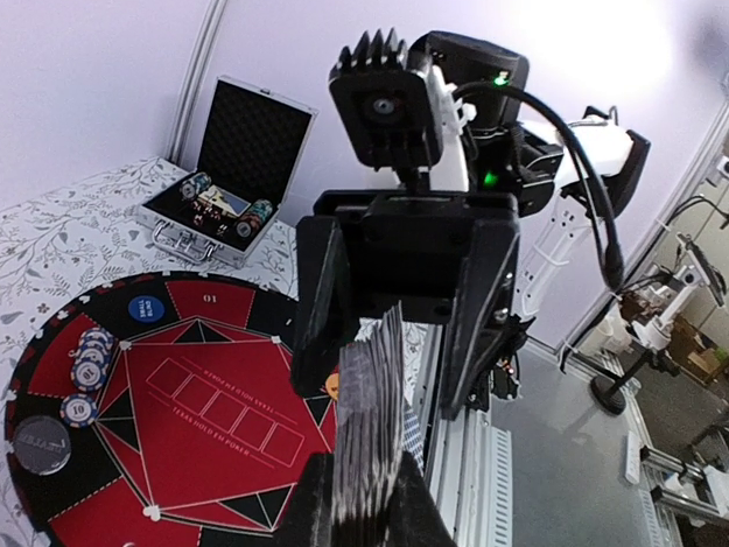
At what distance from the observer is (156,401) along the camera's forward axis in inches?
14.59

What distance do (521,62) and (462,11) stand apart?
51.7 cm

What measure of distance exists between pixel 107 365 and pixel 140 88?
0.56 metres

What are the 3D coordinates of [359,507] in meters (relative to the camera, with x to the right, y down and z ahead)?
(-0.001, 0.045, 0.068)

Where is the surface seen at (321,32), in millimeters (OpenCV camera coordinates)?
(-83, -467, 671)

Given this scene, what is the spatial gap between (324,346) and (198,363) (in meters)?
0.34

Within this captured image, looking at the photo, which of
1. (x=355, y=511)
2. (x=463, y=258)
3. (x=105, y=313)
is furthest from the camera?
(x=105, y=313)

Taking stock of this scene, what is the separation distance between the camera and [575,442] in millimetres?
604

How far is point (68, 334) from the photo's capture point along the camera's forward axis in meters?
0.37

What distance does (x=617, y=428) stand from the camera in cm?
69.3

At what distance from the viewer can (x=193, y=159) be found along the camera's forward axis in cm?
86.2

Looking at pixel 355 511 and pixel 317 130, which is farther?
pixel 317 130

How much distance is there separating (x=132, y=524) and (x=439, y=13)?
0.84 meters

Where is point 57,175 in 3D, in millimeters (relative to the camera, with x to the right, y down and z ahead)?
(-541, -171, 544)

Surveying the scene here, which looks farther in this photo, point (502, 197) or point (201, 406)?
point (201, 406)

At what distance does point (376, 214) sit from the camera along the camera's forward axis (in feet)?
0.58

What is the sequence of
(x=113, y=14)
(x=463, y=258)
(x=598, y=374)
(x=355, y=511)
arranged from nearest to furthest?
(x=355, y=511), (x=463, y=258), (x=113, y=14), (x=598, y=374)

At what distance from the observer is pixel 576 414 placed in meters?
0.68

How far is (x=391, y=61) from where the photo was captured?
12.1 cm

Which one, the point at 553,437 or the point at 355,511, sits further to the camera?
the point at 553,437

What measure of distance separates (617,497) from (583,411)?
0.21 meters

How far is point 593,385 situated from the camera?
0.78 meters

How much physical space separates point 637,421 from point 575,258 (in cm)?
43.6
